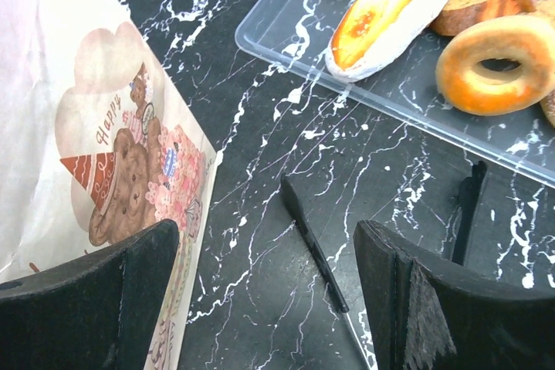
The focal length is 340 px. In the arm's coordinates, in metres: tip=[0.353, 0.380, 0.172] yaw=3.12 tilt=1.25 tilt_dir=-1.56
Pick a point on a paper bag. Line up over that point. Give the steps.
Paper bag: at (86, 155)
Spot straight below the gripper: (286, 272)
Gap right in the picture ≈ -0.074 m
Gap up in the picture ≈ 0.027 m
Picture right, in the arm's axes = (cos(yaw), sin(yaw)) = (cos(3.12), sin(3.12)) = (-1.000, 0.022)
Picture up, in the arm's axes = (-sin(yaw), cos(yaw)) = (-0.022, -1.000)
Move = gap right * picture right + gap up * picture up = -0.074 * (-1.000, 0.022) + 0.027 * (-0.022, -1.000) = (0.073, -0.029) m
Goal = tip + move = (0.353, 0.380) + (0.073, -0.029) = (0.426, 0.351) m
Distance to move = sqrt(0.073^2 + (-0.029)^2) = 0.079 m
Lined up before moving (within 0.02 m)? 0.079 >= 0.02, so no
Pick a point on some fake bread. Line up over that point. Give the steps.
Fake bread: at (382, 24)
Spot straight below the gripper: (286, 272)
Gap right in the picture ≈ 0.096 m
Gap up in the picture ≈ 0.213 m
Picture right, in the arm's axes = (cos(yaw), sin(yaw)) = (cos(3.12), sin(3.12)) = (-1.000, 0.022)
Picture up, in the arm's axes = (-sin(yaw), cos(yaw)) = (-0.022, -1.000)
Move = gap right * picture right + gap up * picture up = 0.096 * (-1.000, 0.022) + 0.213 * (-0.022, -1.000) = (-0.101, -0.211) m
Goal = tip + move = (0.353, 0.380) + (-0.101, -0.211) = (0.252, 0.169) m
Distance to move = sqrt((-0.101)^2 + (-0.211)^2) = 0.234 m
Lined up before moving (within 0.02 m)? 0.234 >= 0.02, so no
